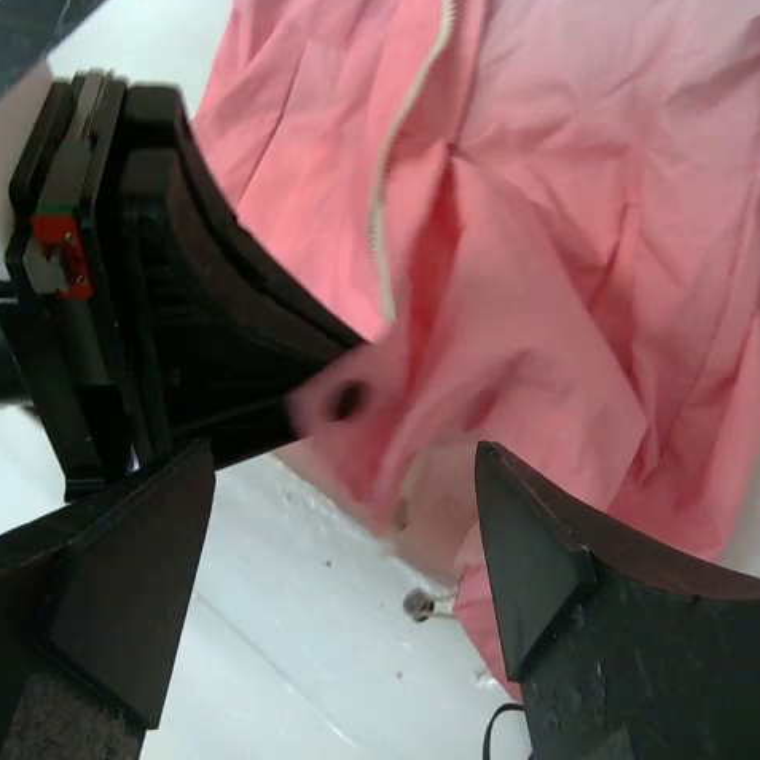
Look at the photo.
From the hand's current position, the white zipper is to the right.
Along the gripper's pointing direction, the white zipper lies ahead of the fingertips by 0.326 metres.
